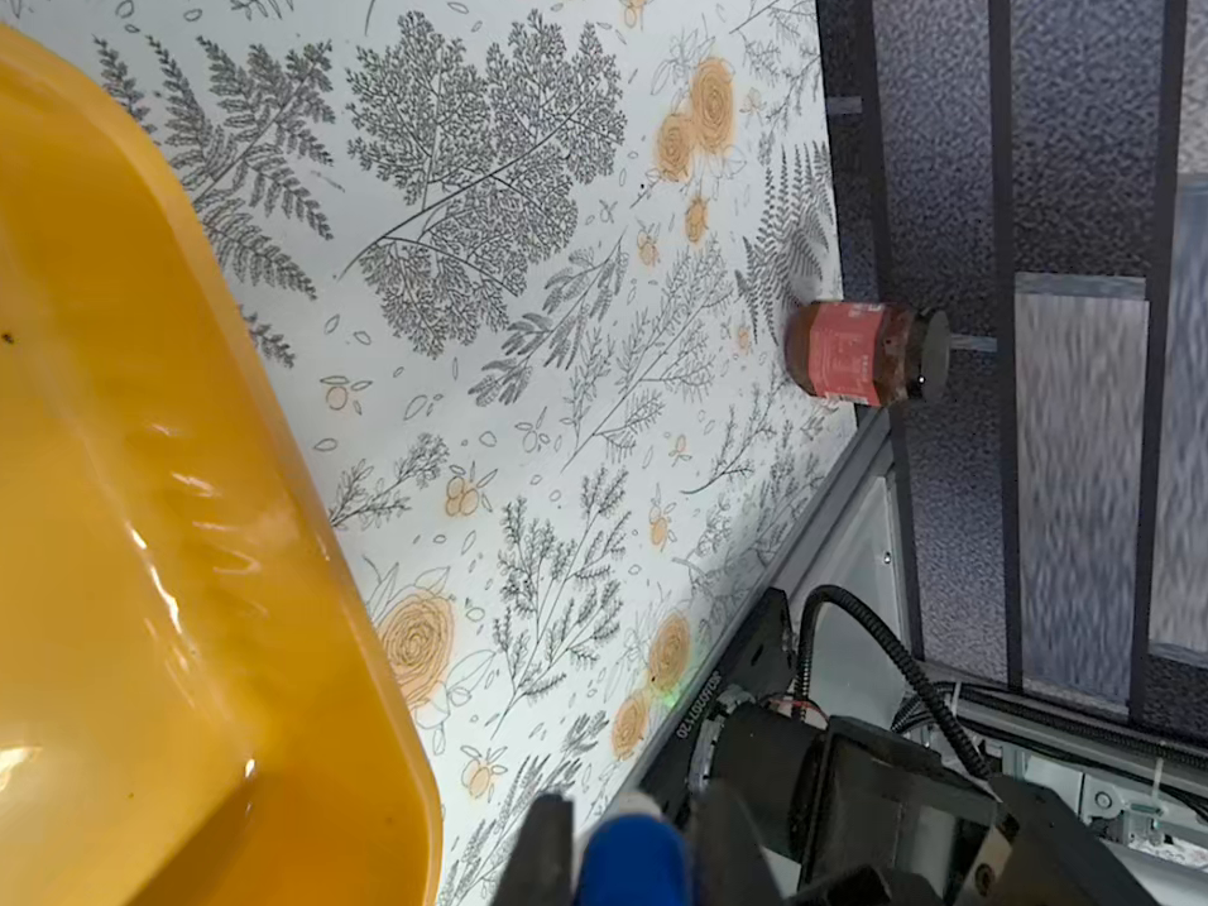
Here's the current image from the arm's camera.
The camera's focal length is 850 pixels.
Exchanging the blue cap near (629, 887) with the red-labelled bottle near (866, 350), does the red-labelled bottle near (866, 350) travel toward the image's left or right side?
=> Left.
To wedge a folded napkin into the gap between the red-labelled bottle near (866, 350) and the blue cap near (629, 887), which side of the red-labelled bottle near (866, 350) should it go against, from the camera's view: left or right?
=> Left.
